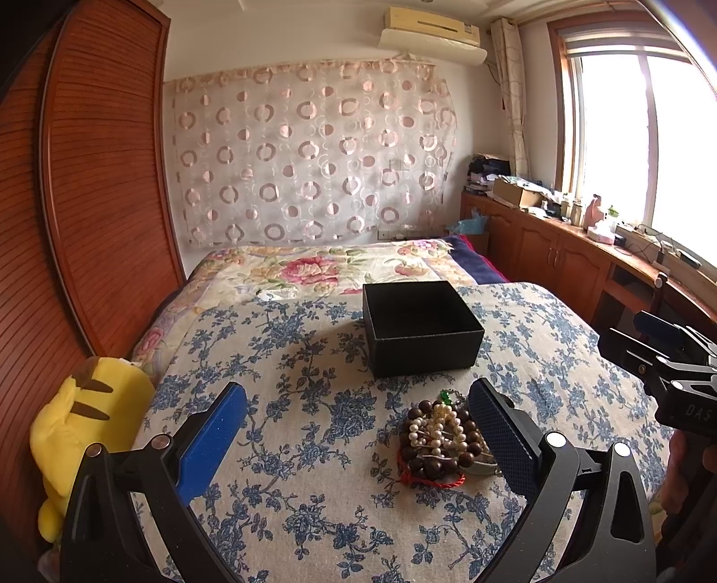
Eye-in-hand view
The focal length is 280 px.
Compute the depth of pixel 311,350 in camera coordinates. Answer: 0.4 m or so.
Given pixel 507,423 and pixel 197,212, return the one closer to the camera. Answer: Pixel 507,423 is in front.
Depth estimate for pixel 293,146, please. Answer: The depth is 1.8 m.
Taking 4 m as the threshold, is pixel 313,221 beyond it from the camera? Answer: No.
